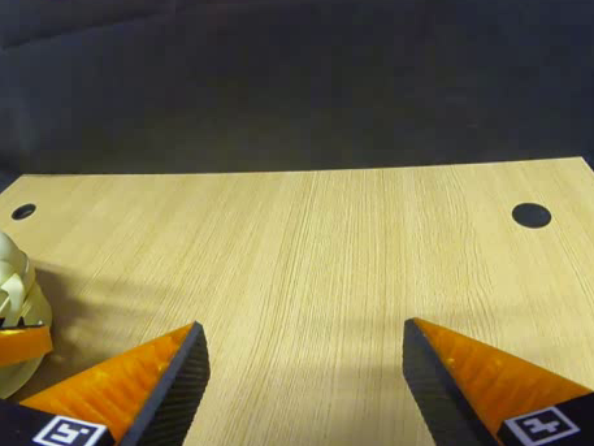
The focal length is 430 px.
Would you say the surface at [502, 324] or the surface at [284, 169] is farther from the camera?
surface at [284, 169]
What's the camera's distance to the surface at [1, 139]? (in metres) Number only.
0.671
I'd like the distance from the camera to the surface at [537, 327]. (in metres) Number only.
0.370
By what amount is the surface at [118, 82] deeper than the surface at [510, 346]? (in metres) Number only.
0.177
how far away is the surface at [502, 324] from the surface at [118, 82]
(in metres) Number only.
0.607
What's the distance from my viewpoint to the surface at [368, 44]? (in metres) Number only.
0.456
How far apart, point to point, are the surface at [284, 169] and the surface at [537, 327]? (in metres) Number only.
0.449
